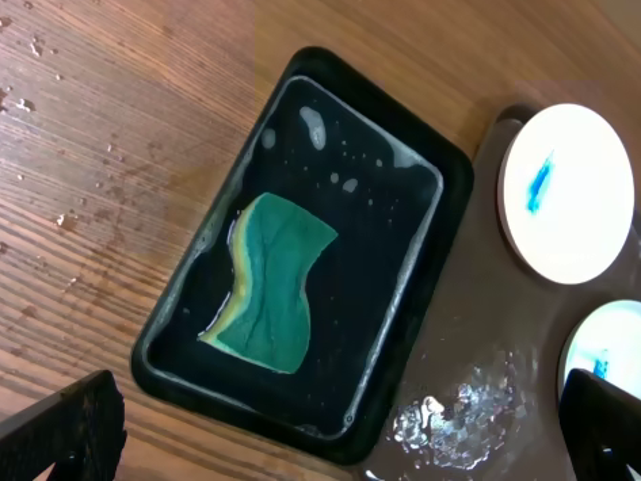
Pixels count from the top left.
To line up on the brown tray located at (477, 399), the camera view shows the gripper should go down.
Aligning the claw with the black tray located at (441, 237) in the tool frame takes 8.8 centimeters to the right and 10.2 centimeters down.
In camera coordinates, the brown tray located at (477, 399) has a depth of 41.3 centimeters.
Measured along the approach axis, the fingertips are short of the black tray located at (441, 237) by 28.6 centimeters.
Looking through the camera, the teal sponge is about 32.9 centimeters away.
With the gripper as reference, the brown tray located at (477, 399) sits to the right.
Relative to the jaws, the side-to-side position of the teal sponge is 5.4 centimeters to the left.
